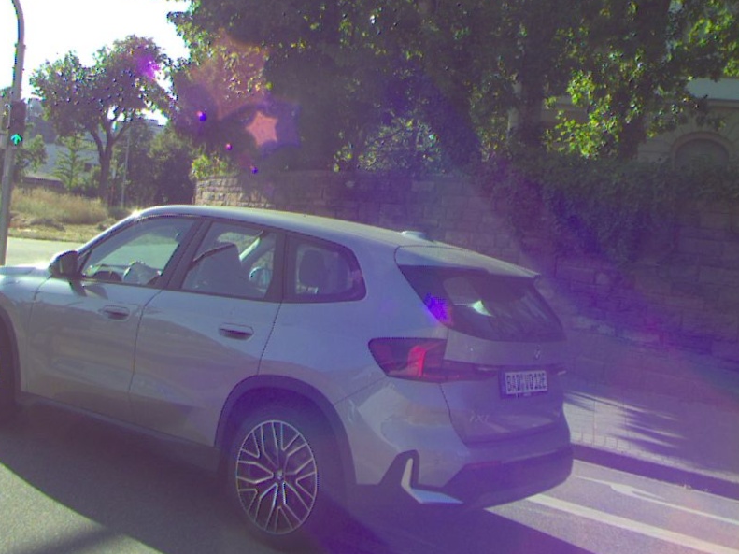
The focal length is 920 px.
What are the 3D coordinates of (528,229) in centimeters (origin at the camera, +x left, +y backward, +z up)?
(-206, -1224, 61)

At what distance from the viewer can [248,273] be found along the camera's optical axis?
534cm

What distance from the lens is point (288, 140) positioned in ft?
55.7

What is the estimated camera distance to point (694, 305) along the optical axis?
35.3 feet

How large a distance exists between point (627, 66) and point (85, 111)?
144 feet

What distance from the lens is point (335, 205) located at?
15485 mm

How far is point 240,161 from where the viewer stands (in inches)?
706

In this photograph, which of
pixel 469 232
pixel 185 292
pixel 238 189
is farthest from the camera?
pixel 238 189

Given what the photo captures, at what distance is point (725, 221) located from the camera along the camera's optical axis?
10574 mm

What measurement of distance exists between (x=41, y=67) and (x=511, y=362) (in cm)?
5621

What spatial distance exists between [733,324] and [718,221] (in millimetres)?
1116

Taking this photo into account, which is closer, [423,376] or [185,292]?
[423,376]

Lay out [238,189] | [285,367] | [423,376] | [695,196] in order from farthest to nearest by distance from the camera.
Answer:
[238,189], [695,196], [285,367], [423,376]

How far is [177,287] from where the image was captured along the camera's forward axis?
5.22 meters

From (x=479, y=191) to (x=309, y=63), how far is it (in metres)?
5.89

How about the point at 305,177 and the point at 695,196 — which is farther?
the point at 305,177

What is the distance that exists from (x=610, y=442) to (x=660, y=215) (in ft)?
11.9

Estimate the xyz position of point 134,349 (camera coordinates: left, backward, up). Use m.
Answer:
(1.34, -5.17, -0.40)

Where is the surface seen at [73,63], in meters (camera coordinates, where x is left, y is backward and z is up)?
(18.42, -55.68, 12.73)

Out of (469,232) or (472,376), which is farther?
(469,232)

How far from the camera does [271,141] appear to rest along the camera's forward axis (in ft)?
55.5

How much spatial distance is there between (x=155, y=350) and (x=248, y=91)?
12886mm

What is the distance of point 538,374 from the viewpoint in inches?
179
